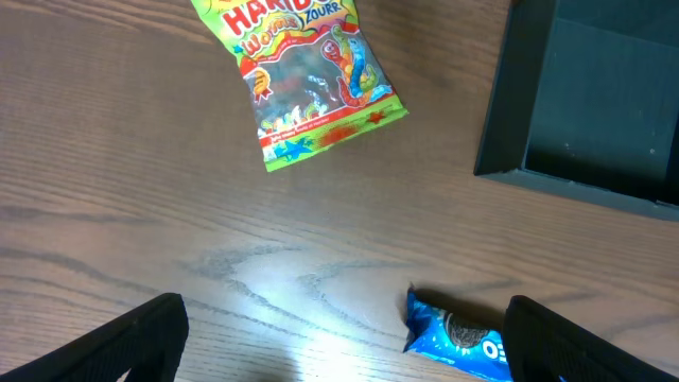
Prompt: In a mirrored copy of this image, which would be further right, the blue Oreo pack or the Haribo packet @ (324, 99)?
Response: the Haribo packet

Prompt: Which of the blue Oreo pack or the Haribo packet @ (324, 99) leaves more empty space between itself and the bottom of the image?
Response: the Haribo packet

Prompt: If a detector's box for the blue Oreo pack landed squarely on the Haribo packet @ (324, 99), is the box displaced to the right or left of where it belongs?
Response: left

